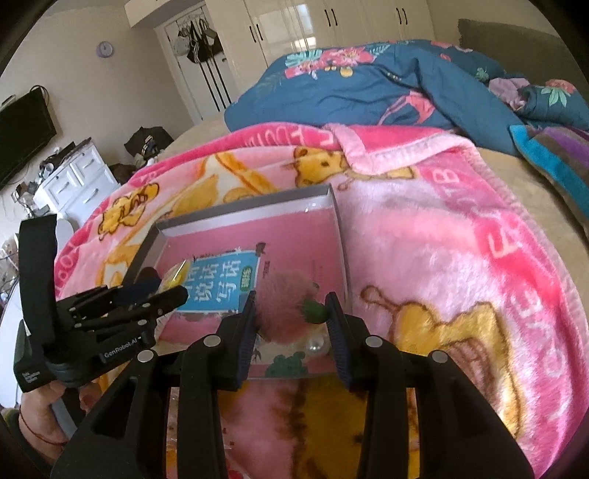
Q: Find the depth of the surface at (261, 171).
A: approximately 40.7cm
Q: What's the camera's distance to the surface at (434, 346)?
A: approximately 14.9cm
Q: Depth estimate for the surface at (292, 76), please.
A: approximately 42.7cm
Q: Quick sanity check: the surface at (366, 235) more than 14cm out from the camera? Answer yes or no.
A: yes
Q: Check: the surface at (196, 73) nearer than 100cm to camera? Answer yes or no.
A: no
